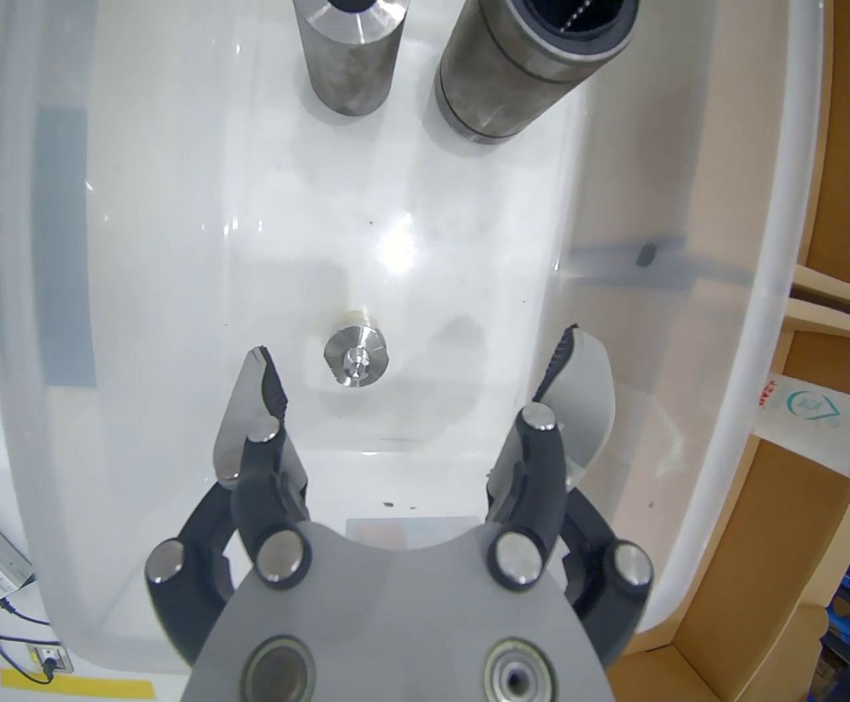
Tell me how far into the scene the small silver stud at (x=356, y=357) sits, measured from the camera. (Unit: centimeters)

11.8 centimeters

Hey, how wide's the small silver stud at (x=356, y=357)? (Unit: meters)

0.023 meters

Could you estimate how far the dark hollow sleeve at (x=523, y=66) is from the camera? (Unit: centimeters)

9.5 centimeters

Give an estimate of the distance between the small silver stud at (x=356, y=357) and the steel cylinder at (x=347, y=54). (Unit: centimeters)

10.5 centimeters

